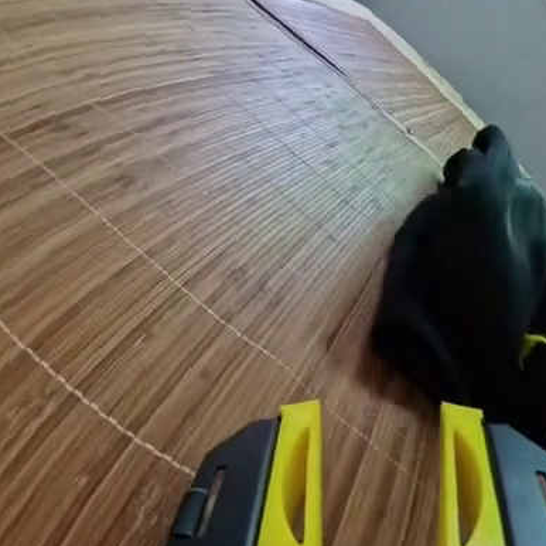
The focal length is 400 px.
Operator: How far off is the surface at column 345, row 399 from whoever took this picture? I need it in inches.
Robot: 8.1 inches
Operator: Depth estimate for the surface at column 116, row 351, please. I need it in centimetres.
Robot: 16.3 centimetres
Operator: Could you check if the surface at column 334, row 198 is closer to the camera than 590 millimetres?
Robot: yep
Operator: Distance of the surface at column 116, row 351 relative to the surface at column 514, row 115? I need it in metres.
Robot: 2.195 metres
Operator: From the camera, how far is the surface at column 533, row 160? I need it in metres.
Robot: 1.808 metres
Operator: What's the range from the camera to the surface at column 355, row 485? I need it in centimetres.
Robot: 17.2 centimetres
